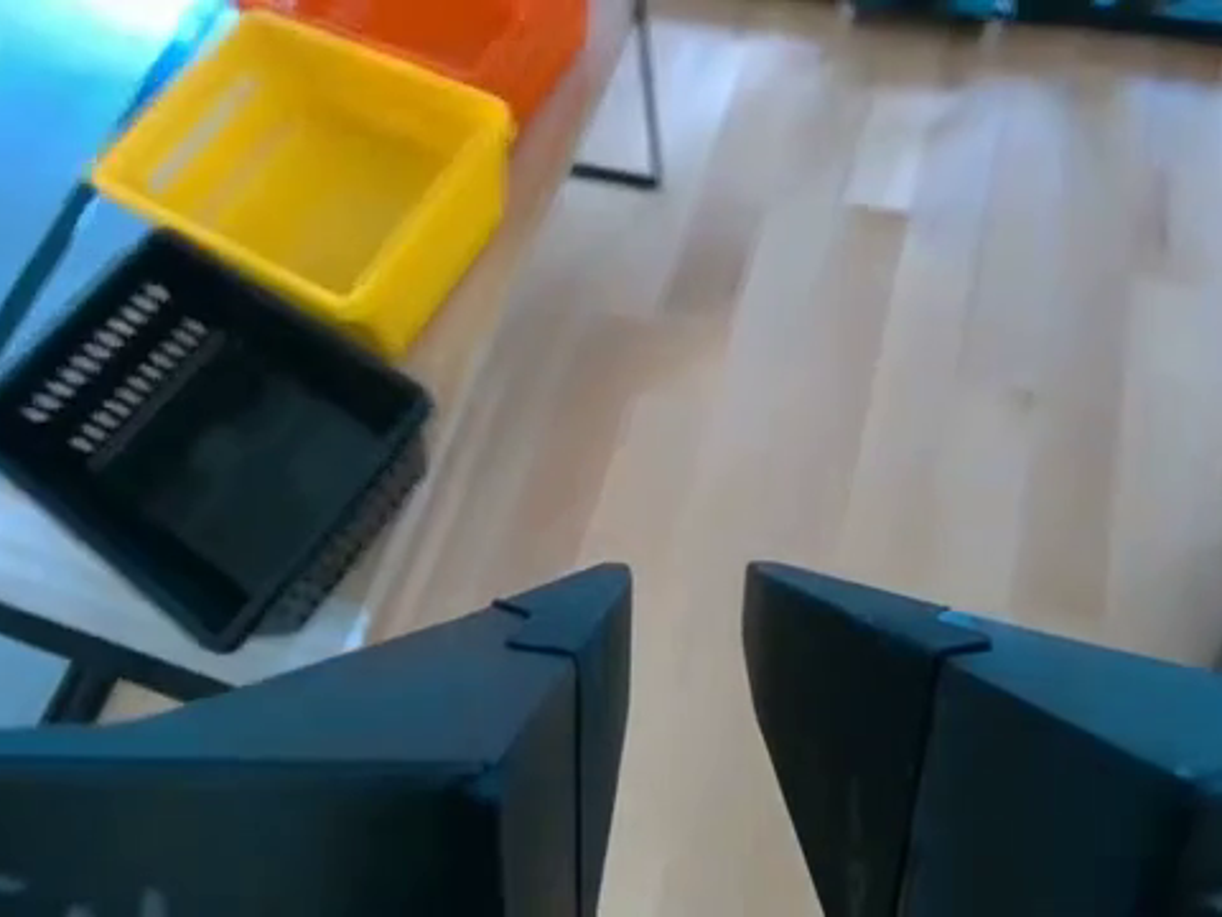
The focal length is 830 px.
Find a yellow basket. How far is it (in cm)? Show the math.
Location: (314, 154)
Opposite edges: (181, 76), (478, 249)
Span in pixels = √((478 - 181)² + (249 - 76)²) = 344 px
Actual span ≈ 15.8 cm
Depth = focal length · actual span / span in pixels = 830 · 15.8 / 344 = 38.1 cm
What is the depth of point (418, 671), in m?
0.059
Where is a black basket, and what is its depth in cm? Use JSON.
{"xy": [202, 429], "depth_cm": 37.4}
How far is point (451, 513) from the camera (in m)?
0.500
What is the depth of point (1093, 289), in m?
0.517
